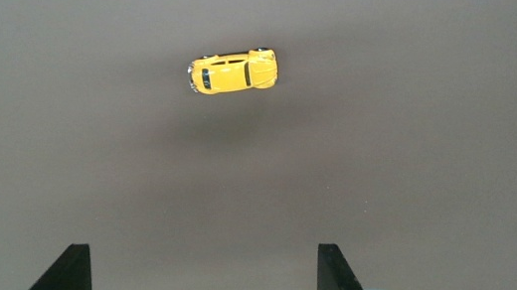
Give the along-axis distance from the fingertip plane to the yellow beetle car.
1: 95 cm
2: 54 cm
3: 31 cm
3

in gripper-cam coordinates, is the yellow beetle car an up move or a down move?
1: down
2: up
2

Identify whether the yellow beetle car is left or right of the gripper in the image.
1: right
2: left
1

